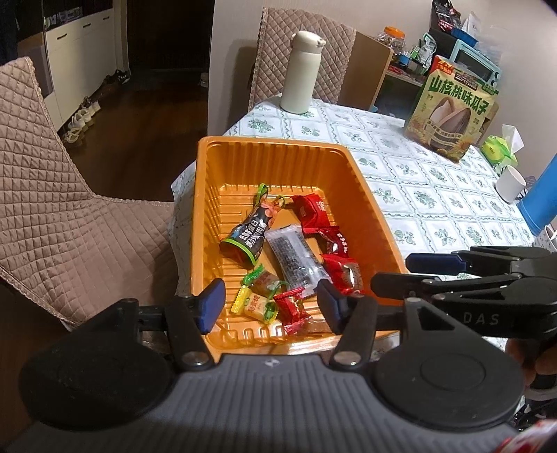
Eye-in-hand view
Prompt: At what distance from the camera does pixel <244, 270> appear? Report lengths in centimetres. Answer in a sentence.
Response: The distance between the lens and pixel <244, 270> is 29cm.

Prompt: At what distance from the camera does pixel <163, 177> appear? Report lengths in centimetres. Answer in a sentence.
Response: The distance between the lens and pixel <163, 177> is 137cm.

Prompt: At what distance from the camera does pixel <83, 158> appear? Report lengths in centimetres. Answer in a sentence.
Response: The distance between the lens and pixel <83, 158> is 139cm.

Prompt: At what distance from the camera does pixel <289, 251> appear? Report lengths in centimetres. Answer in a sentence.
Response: The distance between the lens and pixel <289, 251> is 29cm.

